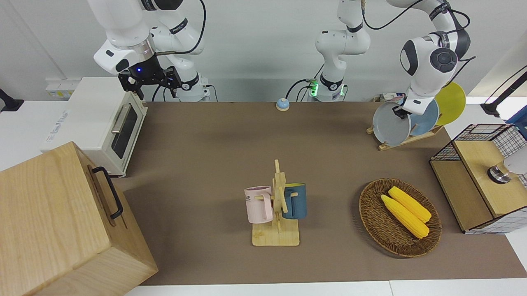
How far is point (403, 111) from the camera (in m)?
0.983
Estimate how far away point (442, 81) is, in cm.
72.5
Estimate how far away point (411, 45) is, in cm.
77.0
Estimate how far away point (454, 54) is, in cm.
69.3
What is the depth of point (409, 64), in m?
0.773
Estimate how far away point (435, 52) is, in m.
0.701
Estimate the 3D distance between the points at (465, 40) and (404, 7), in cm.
21.8
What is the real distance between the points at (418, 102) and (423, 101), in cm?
1.6
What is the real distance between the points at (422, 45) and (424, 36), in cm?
4.5
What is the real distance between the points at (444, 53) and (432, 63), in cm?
4.2
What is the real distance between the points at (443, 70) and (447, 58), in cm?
3.6
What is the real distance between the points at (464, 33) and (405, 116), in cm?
35.1
